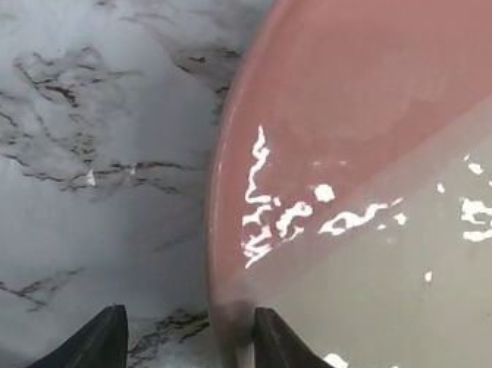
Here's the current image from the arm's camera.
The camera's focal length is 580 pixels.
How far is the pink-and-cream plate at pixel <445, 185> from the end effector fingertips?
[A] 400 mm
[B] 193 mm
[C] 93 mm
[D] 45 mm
C

